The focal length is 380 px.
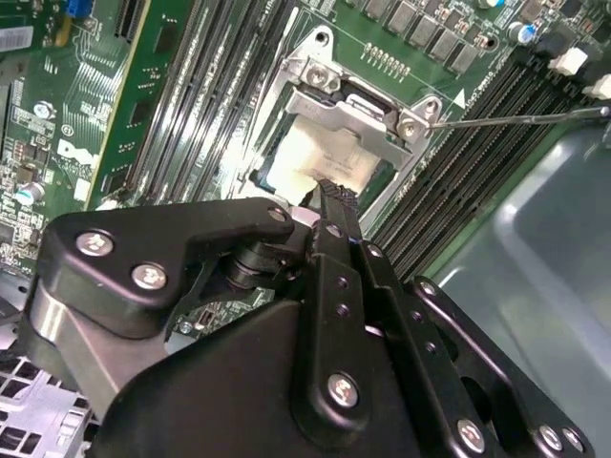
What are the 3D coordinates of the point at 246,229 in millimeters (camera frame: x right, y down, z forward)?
(-15, 1, 99)

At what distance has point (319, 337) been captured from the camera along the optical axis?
0.234ft

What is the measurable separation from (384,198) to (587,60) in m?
0.096

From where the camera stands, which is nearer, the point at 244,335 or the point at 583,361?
the point at 244,335

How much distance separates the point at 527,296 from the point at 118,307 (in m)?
0.160

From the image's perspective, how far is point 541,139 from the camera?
0.569 feet

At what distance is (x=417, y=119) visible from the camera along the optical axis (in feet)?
0.544

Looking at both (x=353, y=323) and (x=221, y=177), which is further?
(x=221, y=177)

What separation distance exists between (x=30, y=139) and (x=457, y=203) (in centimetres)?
20.6

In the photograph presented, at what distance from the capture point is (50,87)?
0.160 m

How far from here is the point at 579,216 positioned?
0.156m

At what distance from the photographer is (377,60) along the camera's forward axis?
0.156 metres

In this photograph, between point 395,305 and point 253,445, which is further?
point 395,305

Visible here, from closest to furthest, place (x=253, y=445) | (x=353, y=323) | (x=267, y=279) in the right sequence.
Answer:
(x=253, y=445), (x=353, y=323), (x=267, y=279)

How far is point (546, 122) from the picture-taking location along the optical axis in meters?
0.169

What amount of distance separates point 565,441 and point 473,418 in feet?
0.094

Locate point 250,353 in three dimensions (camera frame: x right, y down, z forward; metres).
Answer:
(-0.010, 0.023, 0.069)

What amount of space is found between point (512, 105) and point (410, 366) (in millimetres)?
138

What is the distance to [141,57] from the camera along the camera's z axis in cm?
12.8

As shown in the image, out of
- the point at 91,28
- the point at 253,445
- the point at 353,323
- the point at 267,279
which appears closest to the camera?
the point at 253,445

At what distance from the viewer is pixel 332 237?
122mm

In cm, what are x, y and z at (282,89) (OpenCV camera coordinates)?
(-0.9, -5.8, 16.0)

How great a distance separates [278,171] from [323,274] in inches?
3.63
